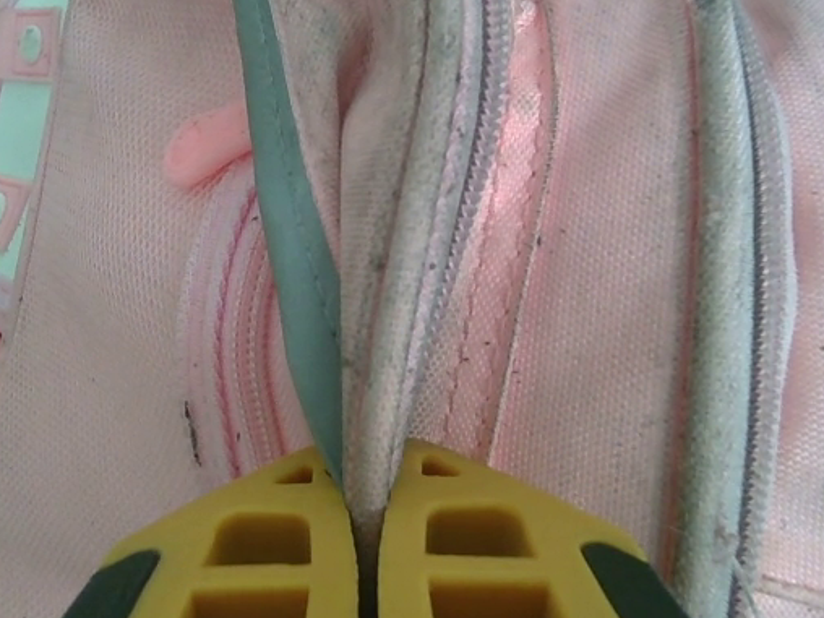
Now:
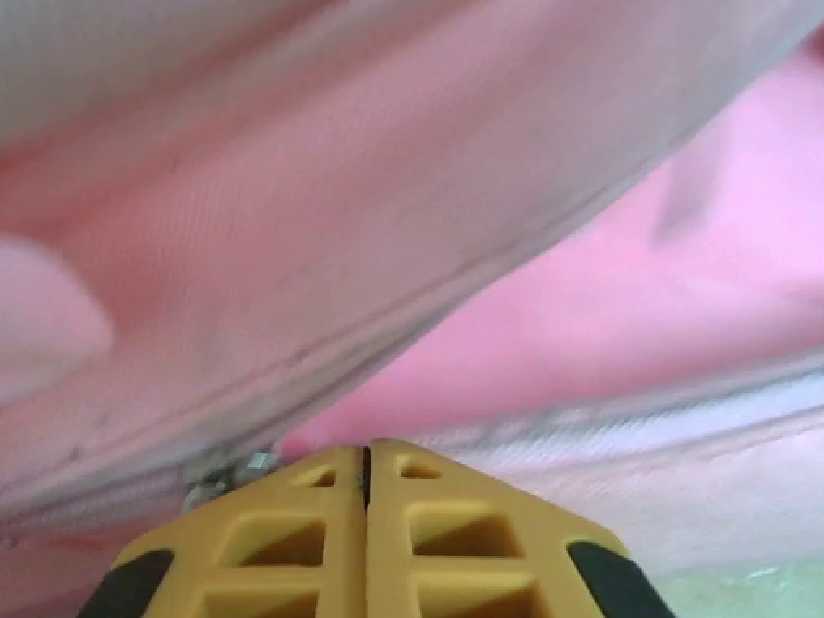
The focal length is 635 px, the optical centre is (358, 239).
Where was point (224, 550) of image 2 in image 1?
on the gripper
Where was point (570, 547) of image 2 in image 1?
on the gripper
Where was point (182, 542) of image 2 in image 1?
on the gripper
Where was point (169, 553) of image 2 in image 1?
on the gripper
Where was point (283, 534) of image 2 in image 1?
on the gripper
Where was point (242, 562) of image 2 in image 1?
on the gripper
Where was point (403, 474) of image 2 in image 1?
on the gripper
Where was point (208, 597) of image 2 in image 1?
on the gripper
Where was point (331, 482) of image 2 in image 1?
on the gripper
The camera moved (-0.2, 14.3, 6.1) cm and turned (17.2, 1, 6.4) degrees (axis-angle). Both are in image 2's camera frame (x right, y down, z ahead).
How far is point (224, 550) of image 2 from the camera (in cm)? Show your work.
Match in image 1: it moves with the camera, so can't triangulate
Depth by eye ≈ 6.6 cm
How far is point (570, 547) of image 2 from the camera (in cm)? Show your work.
Match in image 1: it moves with the camera, so can't triangulate
Depth by eye ≈ 6.2 cm
